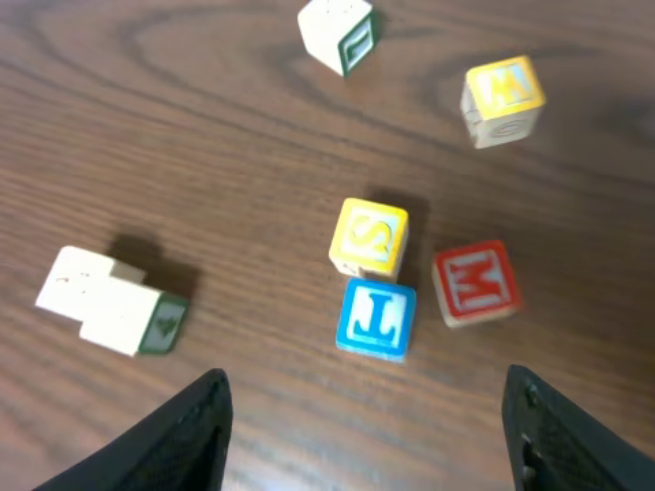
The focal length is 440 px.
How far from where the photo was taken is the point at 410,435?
0.658 ft

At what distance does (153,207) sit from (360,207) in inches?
5.03

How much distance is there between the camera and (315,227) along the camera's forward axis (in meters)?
0.238

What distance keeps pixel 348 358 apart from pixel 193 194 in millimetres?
127

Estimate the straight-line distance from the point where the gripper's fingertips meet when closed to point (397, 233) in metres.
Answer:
0.111

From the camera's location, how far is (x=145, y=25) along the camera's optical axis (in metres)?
0.300

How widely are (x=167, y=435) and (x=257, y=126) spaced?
0.218 m

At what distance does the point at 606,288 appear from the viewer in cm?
20.2

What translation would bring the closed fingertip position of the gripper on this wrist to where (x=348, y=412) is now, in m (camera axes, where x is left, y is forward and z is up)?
(-0.004, 0.114, -0.044)

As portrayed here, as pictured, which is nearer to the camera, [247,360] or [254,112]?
[247,360]

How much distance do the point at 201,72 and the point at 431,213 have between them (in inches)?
6.65

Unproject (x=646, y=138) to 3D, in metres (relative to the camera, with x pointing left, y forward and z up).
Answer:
(-0.166, 0.217, 0.056)

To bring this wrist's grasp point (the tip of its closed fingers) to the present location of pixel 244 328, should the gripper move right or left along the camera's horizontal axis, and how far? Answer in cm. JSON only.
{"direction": "left", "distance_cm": 4.8}

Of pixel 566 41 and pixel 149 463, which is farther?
pixel 566 41

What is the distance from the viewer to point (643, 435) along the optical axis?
18.2 centimetres

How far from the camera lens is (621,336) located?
0.195 meters

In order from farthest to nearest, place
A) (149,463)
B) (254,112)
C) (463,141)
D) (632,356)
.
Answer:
(254,112) > (463,141) > (632,356) > (149,463)

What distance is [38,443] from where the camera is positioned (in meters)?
0.233

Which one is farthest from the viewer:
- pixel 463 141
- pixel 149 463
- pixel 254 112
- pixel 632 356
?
pixel 254 112

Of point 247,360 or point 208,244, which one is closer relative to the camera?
point 247,360

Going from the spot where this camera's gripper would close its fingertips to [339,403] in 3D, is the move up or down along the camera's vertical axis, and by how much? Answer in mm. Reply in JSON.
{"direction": "down", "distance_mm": 40}

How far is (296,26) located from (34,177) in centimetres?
18.5

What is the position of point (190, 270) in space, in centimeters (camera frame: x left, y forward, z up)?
(7.3, 24.4, -1.4)

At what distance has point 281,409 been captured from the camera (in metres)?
0.215

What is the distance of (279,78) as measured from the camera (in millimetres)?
268

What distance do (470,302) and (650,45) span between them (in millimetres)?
187

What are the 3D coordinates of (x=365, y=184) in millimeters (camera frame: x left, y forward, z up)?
(-21, 239, 33)
